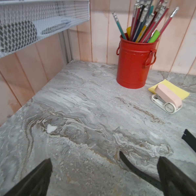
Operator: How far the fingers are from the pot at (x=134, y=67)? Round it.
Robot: The distance separating the pot at (x=134, y=67) from the fingertips is 23 centimetres.
